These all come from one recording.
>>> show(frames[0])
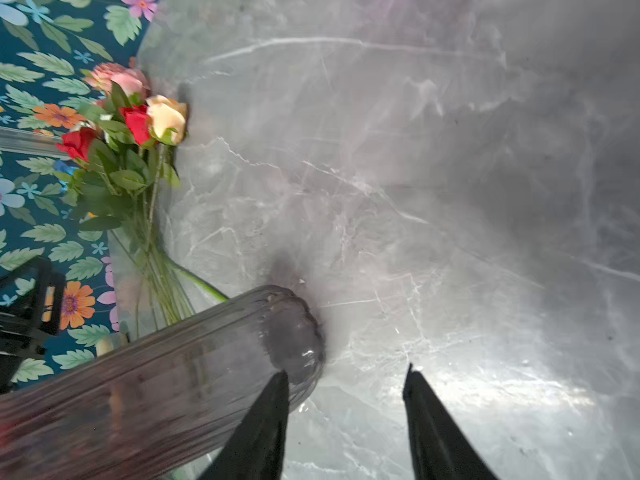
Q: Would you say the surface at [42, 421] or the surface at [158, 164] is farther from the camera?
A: the surface at [158, 164]
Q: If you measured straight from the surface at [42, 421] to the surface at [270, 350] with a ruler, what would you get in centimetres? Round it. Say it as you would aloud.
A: eleven centimetres
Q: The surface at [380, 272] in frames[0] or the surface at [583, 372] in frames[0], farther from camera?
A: the surface at [380, 272] in frames[0]
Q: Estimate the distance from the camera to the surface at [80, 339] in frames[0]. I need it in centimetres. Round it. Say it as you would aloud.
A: seventy centimetres
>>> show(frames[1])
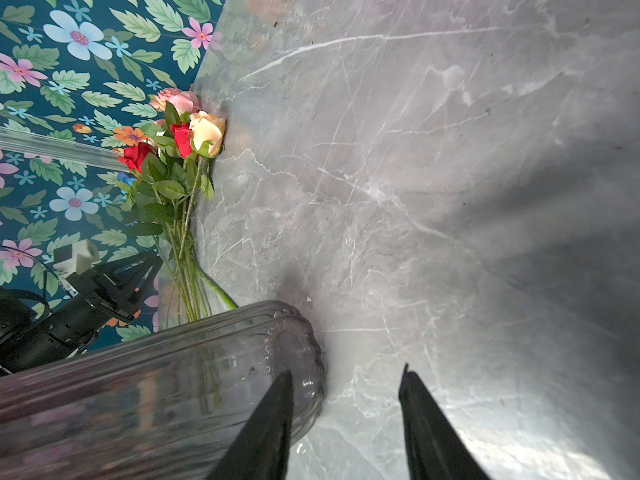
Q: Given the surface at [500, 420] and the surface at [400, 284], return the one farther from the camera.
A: the surface at [400, 284]
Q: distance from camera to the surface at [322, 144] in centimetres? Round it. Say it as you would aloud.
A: twenty-two centimetres
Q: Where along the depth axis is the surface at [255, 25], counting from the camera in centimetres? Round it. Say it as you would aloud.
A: thirty-five centimetres
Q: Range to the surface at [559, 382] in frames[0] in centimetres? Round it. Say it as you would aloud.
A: thirteen centimetres
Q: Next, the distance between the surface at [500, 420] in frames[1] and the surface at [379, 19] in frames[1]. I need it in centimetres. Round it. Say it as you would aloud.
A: twenty-three centimetres
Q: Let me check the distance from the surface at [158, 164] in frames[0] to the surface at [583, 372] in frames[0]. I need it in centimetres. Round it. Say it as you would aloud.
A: fifty-one centimetres
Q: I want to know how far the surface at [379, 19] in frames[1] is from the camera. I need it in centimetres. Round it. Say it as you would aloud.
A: eighteen centimetres
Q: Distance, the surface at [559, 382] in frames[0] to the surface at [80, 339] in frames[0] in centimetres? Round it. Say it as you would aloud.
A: ninety-one centimetres
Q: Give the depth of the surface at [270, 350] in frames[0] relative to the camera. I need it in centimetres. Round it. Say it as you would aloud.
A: twenty centimetres
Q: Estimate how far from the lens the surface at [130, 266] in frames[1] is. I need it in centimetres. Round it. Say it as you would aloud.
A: forty-five centimetres
